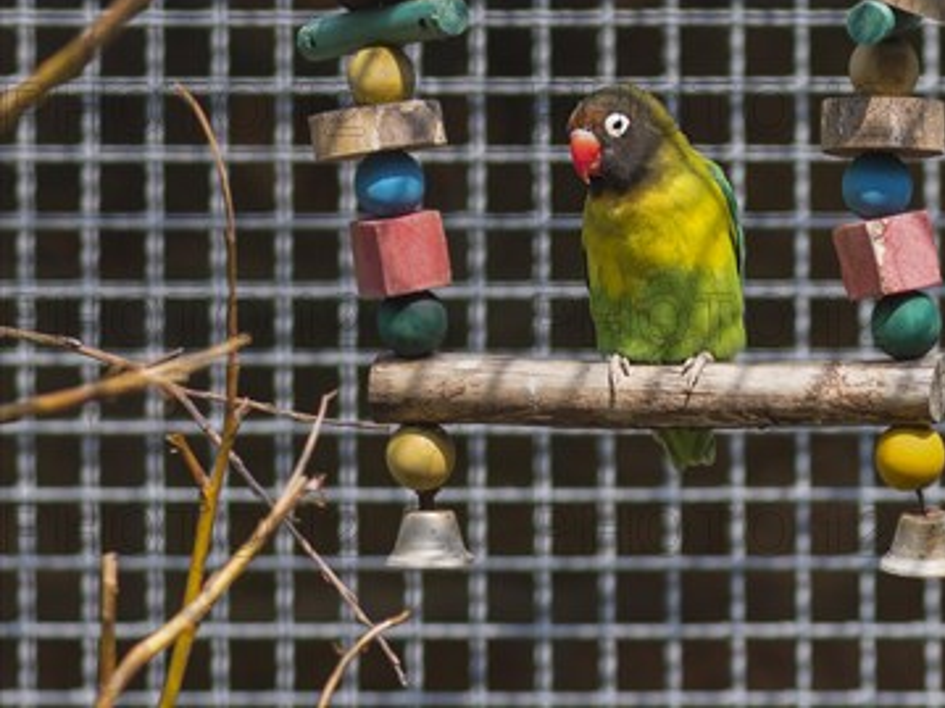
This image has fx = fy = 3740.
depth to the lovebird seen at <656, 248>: 1.3 metres.
